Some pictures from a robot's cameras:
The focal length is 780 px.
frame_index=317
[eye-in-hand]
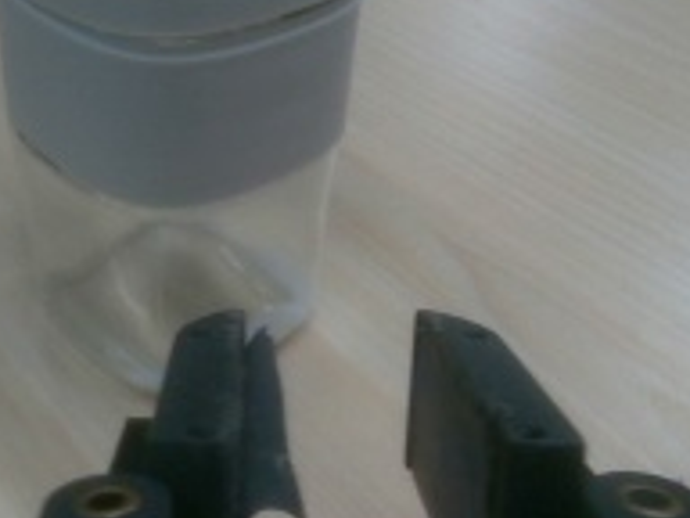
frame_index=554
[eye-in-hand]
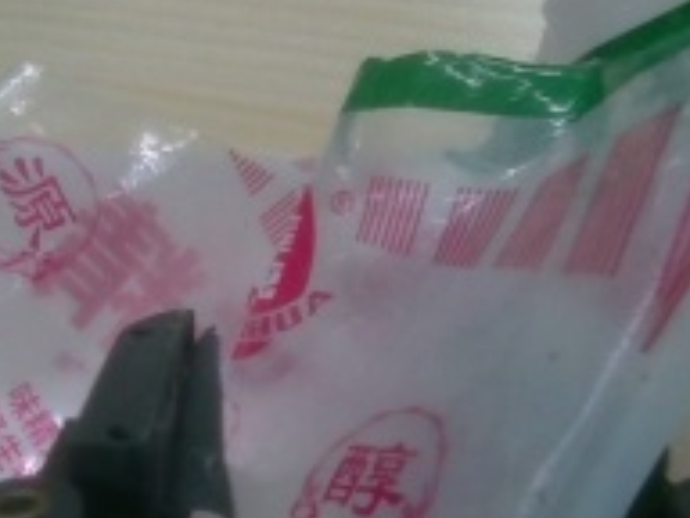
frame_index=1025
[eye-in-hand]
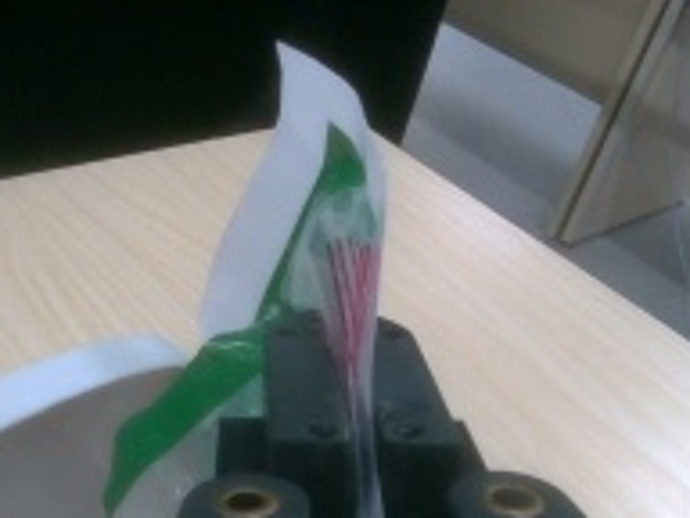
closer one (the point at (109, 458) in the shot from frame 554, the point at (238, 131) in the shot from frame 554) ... the point at (109, 458) in the shot from frame 554
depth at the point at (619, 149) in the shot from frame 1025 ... 185.3 centimeters
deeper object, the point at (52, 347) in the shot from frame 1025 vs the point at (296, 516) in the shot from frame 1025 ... the point at (52, 347) in the shot from frame 1025
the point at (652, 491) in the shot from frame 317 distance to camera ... 7.3 centimeters
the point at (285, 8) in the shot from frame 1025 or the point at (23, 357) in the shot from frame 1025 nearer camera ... the point at (23, 357) in the shot from frame 1025
